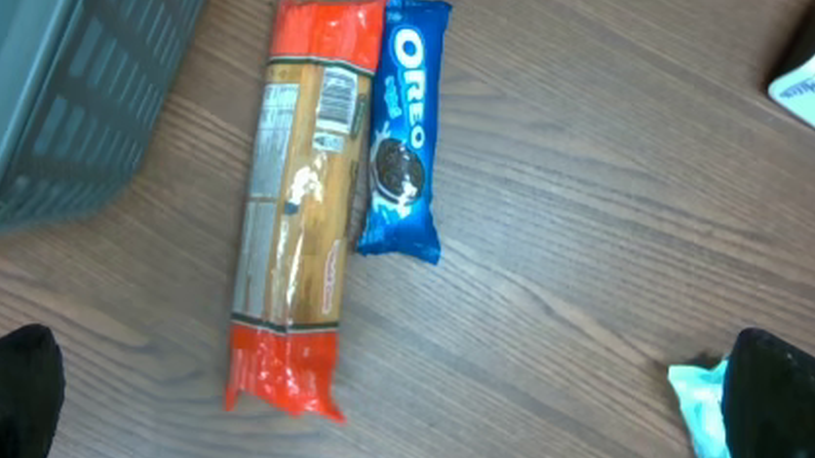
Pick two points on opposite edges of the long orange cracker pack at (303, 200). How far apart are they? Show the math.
Real span ≈ 27.3 cm
Edge pixels: (282, 408), (325, 3)
Apparent span = sqrt((325 - 282)^2 + (408 - 3)^2) = 407 px
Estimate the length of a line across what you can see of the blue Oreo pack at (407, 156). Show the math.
Real span ≈ 18.4 cm
Edge pixels: (398, 253), (423, 1)
Apparent span = sqrt((423 - 398)^2 + (253 - 1)^2) = 253 px
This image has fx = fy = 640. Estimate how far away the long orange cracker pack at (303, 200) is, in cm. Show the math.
Distance from the camera = focal length * real span / apparent span = 640 * 27.3 / 407 = 42.9 cm
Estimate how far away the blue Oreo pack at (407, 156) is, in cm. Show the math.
Distance from the camera = focal length * real span / apparent span = 640 * 18.4 / 253 = 46.5 cm
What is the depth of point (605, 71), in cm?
50.6
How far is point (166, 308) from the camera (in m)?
0.452
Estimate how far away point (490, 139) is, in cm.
49.0
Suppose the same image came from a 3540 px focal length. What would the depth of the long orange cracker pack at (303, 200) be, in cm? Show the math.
Distance from the camera = focal length * real span / apparent span = 3540 * 27.3 / 407 = 237.4 cm
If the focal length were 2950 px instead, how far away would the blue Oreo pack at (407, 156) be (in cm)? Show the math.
Distance from the camera = focal length * real span / apparent span = 2950 * 18.4 / 253 = 214.5 cm
